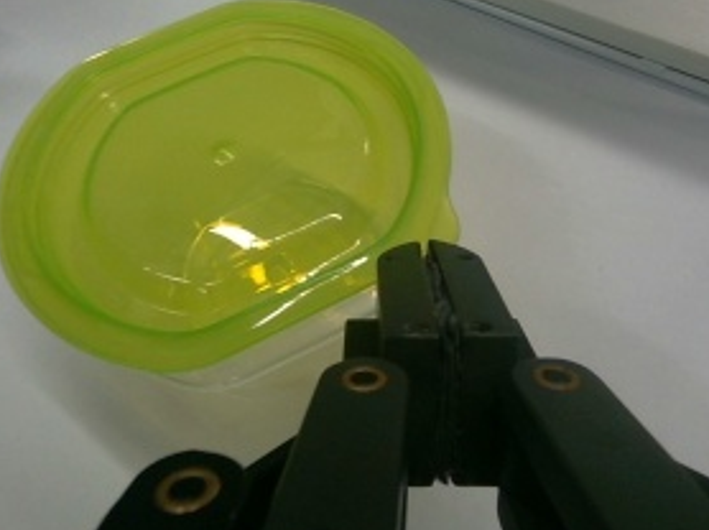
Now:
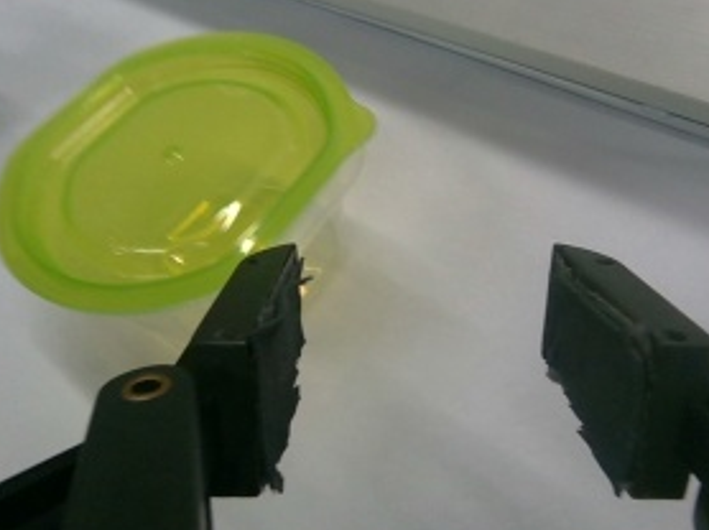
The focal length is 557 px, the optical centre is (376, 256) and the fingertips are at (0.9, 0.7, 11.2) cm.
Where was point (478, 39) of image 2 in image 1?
out of view
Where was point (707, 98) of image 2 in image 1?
[706, 52]
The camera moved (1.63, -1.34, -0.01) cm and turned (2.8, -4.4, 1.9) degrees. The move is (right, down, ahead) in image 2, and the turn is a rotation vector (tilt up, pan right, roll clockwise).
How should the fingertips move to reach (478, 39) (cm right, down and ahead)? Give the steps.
Same point in image 1: out of view, so can't triangulate
Estimated depth ≈ 23.9 cm
Right of the camera = (x − centre x) × depth / focal length = (478 − 376) × 23.9 / 557 = 4.4 cm
Down from the camera = (y − centre y) × depth / focal length = (39 − 256) × 23.9 / 557 = -9.3 cm
From the fingertips = (right, down, depth) − fingertips = (4.4, -9.3, 23.9) − (0.9, 0.7, 11.2) = (3.5, -10.0, 12.7) cm
Between the fingers? no
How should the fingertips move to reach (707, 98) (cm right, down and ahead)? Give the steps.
Same point in image 1: (706, 52)
Lens distortion: small
With the camera's turn undone = (706, 52) rotated by (-2.8, 4.4, -1.9) degrees = (753, 61)
Disparity in x = 753 − 707 = 46 px
Pixels from centre = 753 − 376 = 377 px
Depth = (focal length × move right − pixels from centre × move ahead) / disparity = (557 × 1.63 − 377 × (-0.01)) / 46 = (907.91 − (-3.77)) / 46 = 911.68 / 46 = 19.8 cm
Right of the camera ≈ 11.9 cm
Down from the camera ≈ -5.7 cm
From the fingertips = (right, down, depth) − fingertips = (11.9, -5.7, 19.8) − (0.9, 0.7, 11.2) = (11.0, -6.4, 8.6) cm
Between the fingers? no
